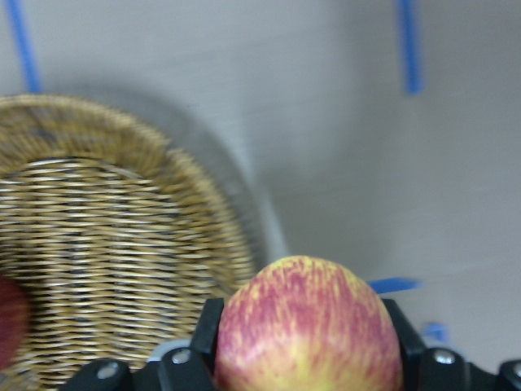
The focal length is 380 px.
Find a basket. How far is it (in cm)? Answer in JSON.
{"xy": [120, 235], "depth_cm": 25.5}
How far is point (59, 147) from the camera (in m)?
0.239
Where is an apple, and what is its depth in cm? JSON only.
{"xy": [306, 326], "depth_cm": 11.0}
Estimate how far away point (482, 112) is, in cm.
22.8
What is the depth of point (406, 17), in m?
0.220
